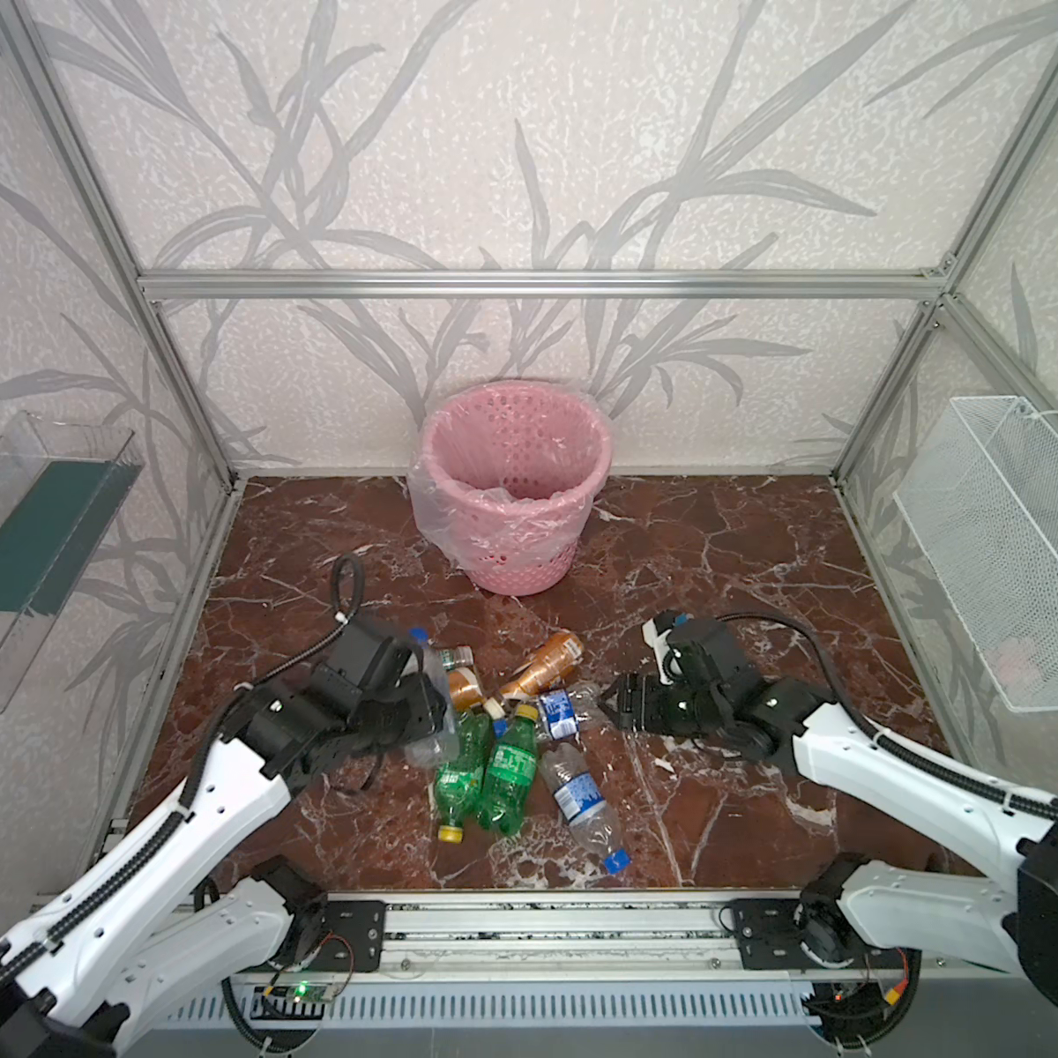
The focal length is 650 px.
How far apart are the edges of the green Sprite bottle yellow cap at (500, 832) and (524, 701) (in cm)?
16.6
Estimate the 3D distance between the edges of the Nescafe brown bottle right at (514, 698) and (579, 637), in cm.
12.6
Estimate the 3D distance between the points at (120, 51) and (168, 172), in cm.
13.3
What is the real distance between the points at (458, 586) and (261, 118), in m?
0.70
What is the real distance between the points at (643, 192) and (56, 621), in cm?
88.6
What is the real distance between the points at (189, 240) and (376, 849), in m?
0.88
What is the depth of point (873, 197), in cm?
90.1
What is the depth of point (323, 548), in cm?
113.4
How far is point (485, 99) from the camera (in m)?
0.81
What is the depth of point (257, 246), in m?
0.95
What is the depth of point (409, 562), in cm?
110.7
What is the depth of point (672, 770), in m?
0.88
